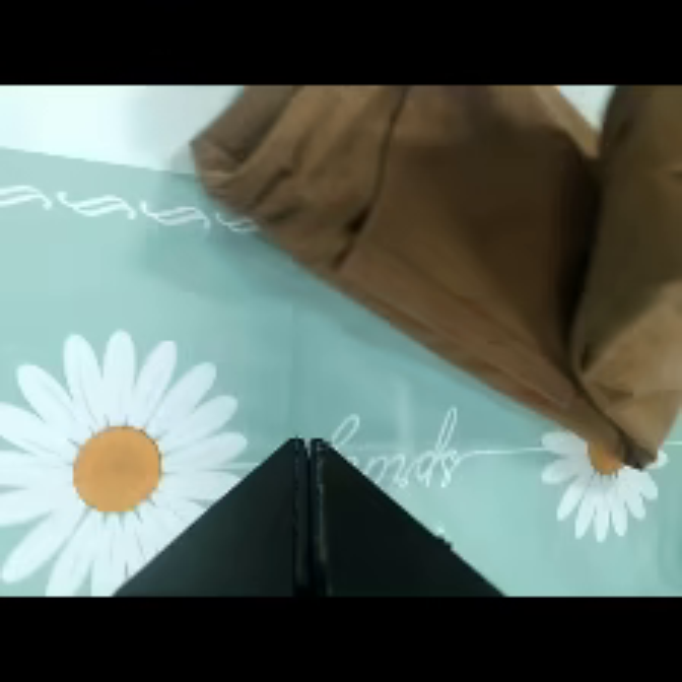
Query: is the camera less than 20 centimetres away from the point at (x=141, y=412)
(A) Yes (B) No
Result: B
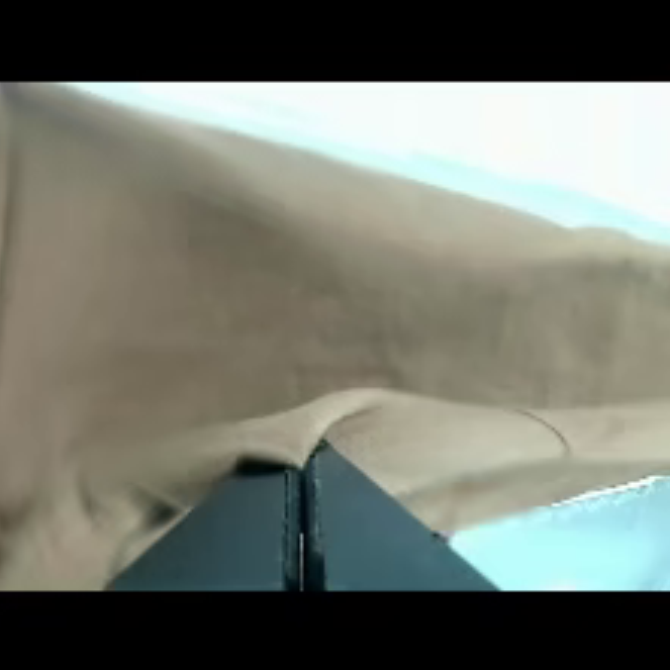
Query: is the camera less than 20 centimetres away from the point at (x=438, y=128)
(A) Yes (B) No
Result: B
